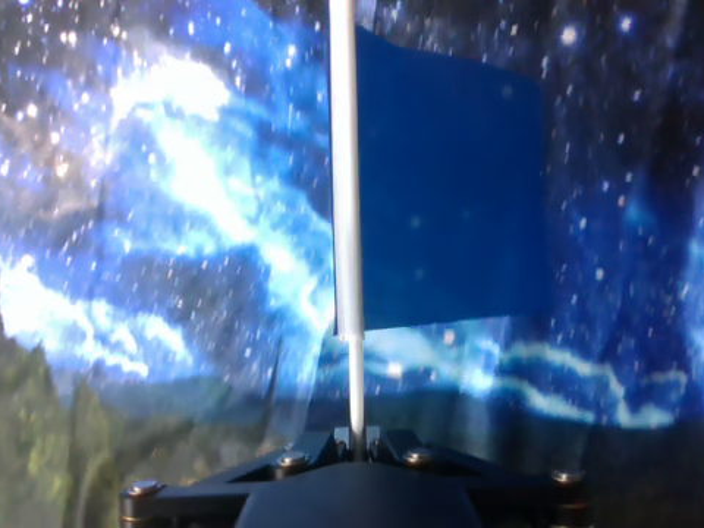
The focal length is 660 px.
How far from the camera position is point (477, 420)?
0.50 m

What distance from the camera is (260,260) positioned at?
0.53m

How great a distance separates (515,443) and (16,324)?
16.80 inches

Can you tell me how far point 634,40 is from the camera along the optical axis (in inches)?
17.73

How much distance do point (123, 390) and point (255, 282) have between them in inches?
5.93

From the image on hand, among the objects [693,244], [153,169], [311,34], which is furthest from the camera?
[153,169]

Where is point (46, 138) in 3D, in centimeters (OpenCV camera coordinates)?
(-25.3, -10.4, 55.8)

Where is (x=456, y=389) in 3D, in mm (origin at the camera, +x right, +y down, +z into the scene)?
(79, 95, 500)

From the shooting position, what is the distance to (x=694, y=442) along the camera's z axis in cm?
46.5

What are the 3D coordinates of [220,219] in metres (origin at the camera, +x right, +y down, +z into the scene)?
(-0.105, -0.036, 0.530)

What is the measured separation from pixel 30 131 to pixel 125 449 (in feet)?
0.91

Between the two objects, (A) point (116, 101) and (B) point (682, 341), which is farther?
(A) point (116, 101)

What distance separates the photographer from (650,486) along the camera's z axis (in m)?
0.47

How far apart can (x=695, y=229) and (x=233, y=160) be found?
34.2 cm

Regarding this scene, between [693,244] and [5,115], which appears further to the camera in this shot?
[5,115]

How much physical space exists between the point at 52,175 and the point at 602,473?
1.618ft

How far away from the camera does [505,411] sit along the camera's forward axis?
1.619 ft

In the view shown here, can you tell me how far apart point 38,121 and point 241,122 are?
17.7 cm

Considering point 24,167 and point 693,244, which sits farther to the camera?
point 24,167

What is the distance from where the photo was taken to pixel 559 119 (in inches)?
18.37

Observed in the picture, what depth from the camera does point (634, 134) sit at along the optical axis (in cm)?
45.7

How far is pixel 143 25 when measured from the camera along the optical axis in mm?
528

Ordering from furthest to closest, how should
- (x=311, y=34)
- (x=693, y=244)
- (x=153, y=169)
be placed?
(x=153, y=169)
(x=311, y=34)
(x=693, y=244)
